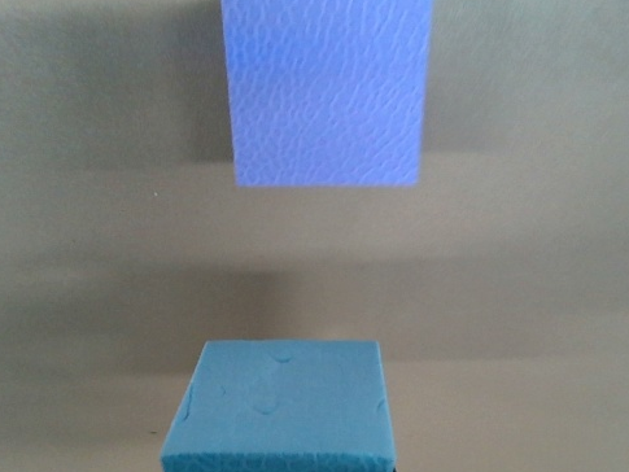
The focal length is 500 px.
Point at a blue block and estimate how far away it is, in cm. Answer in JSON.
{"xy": [326, 51], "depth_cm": 14.4}
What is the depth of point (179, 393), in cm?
28.7
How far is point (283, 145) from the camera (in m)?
0.158
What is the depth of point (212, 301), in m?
0.258
